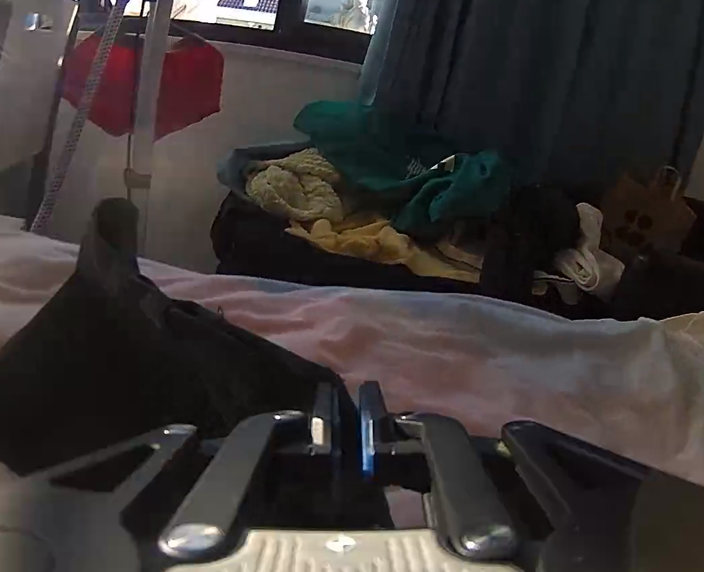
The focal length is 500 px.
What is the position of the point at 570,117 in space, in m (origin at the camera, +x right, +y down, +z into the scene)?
(0.727, -0.553, 1.499)

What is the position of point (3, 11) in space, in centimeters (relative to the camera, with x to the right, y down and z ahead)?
(-56.3, -43.9, 58.0)

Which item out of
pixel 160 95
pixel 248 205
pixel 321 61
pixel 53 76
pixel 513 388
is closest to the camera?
pixel 513 388

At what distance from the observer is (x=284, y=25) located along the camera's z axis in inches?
58.05

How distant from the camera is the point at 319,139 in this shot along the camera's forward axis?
1285mm

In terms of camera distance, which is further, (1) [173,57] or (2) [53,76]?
(1) [173,57]

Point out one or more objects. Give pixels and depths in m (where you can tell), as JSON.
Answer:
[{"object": "pale pink sheet", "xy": [571, 366], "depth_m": 0.418}, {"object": "brown paper bag", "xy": [646, 209], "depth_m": 1.372}, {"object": "black garment", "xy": [146, 354]}, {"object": "red cloth", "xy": [185, 84], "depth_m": 1.047}]

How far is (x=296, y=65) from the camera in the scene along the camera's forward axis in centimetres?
144.1

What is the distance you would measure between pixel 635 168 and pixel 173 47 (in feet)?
5.007

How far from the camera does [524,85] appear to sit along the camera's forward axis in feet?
4.696

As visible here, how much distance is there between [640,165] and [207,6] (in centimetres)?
161.1

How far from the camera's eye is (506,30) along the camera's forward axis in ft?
4.476

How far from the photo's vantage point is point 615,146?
1.571m

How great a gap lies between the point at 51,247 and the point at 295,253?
696mm

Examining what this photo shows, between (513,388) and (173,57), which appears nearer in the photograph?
(513,388)

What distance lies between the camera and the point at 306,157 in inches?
50.26

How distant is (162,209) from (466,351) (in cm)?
134.5

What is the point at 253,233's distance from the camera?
1101mm
